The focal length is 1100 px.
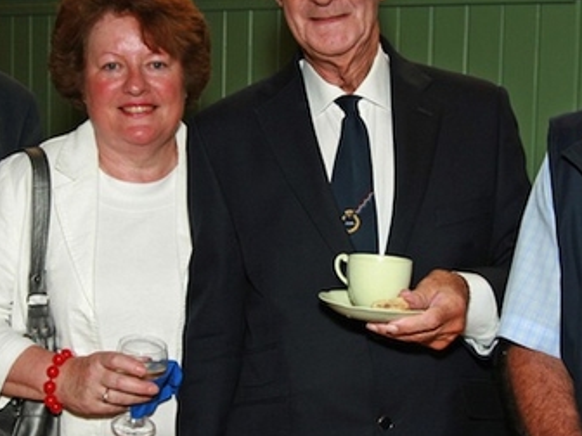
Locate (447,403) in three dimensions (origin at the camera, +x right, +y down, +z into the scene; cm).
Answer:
(31, 37, 216)

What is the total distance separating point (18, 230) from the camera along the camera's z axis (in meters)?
2.22

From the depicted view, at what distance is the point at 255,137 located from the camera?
2.22 m

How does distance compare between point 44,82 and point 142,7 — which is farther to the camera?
point 44,82

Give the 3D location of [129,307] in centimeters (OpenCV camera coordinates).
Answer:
(-32, 18, 222)

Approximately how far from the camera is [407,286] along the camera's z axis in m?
1.99

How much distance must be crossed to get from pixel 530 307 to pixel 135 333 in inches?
30.9

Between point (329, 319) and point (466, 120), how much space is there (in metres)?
0.50

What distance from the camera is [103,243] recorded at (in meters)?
2.23

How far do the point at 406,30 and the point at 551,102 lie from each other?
2.12ft

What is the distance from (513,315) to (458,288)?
130 mm

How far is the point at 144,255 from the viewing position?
2248 mm

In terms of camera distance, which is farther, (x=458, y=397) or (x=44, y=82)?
(x=44, y=82)

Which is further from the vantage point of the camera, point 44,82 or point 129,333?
point 44,82

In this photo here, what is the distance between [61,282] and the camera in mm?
2206

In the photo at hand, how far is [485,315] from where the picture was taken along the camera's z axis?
2.09m

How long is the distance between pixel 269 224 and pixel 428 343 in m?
0.39

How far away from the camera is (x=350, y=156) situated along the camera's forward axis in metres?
2.19

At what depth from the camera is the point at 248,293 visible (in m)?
2.21

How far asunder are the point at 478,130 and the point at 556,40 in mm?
1478

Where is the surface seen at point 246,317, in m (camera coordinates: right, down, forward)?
(-0.09, 0.20, 2.20)
